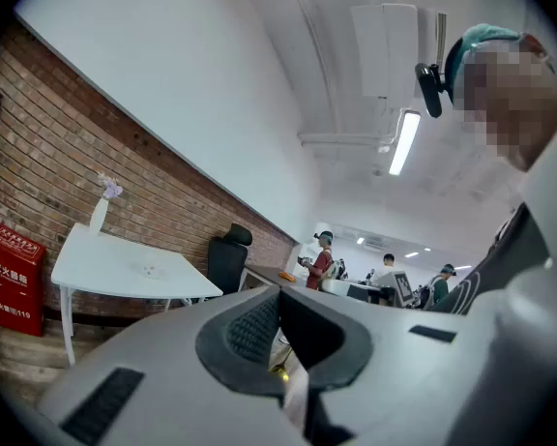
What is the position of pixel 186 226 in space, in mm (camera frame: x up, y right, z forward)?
(-41, -791, 1137)

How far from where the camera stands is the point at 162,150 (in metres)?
0.806

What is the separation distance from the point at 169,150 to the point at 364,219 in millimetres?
3622

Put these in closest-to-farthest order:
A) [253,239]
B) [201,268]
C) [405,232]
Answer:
[201,268] < [253,239] < [405,232]

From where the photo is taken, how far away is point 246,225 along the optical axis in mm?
1821

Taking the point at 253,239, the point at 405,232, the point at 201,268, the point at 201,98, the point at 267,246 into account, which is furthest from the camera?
the point at 405,232

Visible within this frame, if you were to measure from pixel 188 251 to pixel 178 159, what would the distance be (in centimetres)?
78.8

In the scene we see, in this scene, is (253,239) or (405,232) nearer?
(253,239)

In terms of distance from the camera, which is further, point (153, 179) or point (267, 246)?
point (267, 246)

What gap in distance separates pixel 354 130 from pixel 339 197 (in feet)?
5.686

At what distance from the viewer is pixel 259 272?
189.5cm

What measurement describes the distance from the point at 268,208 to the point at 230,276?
944 millimetres

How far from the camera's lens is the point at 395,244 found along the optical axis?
10.201 feet

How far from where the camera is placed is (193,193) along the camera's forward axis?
112.6 cm

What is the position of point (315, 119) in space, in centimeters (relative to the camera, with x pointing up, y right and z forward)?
(168.8, 60.9, 202.0)

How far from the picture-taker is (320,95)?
1.589 metres

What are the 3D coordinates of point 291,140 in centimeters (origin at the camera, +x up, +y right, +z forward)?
(120.4, 19.1, 194.5)

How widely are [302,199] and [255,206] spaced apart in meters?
1.385

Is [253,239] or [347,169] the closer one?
[253,239]

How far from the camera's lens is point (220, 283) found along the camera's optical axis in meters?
1.339

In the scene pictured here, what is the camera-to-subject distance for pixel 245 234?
4.966ft

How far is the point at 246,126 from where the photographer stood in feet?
3.938

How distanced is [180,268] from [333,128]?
2.735m
